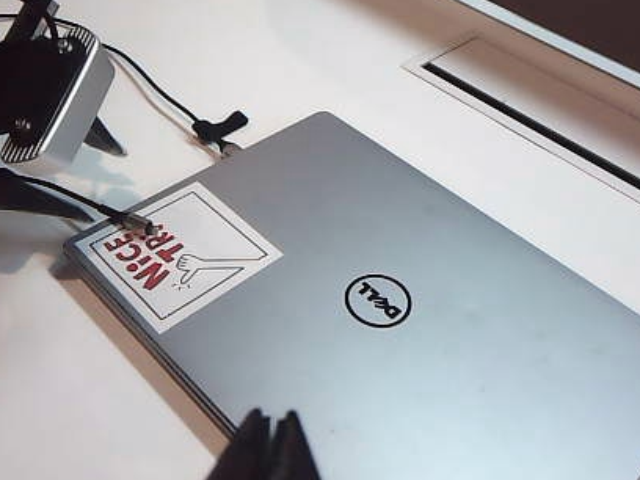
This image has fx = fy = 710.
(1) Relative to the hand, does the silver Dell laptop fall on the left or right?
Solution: right
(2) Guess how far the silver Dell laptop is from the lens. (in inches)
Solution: 16.3 inches
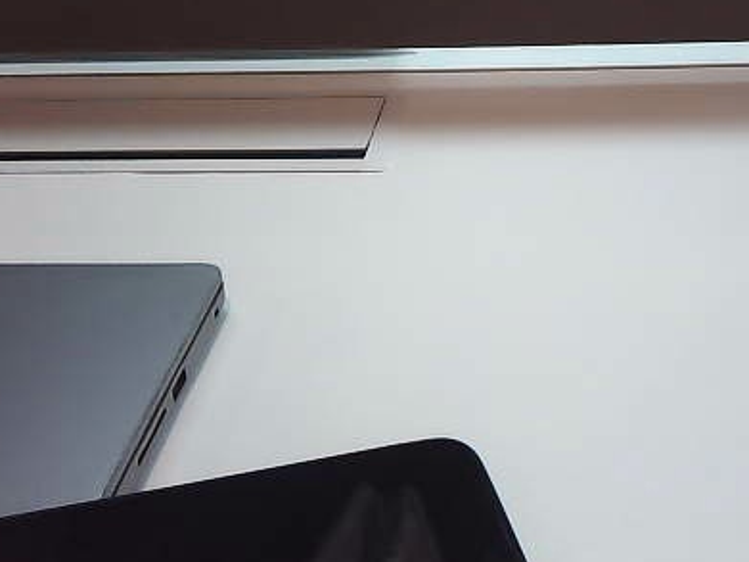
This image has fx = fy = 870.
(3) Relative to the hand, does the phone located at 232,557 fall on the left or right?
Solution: left
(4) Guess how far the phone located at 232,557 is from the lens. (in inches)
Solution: 9.9 inches
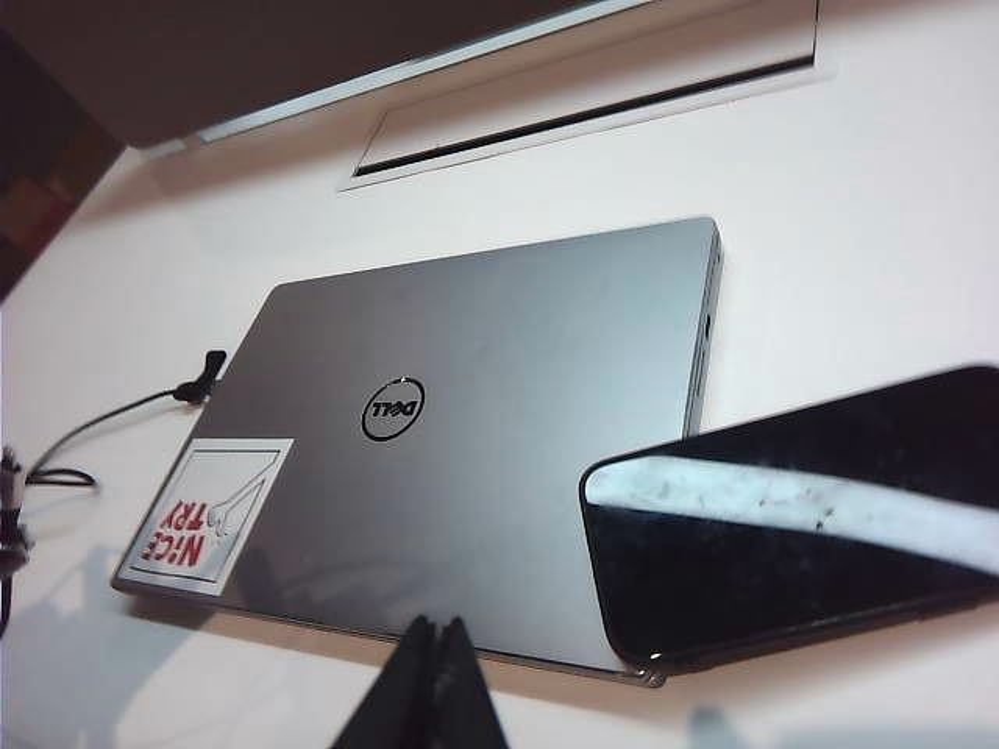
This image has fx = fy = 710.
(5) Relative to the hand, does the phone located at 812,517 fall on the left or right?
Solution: right
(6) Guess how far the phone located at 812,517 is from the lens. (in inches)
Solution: 9.8 inches
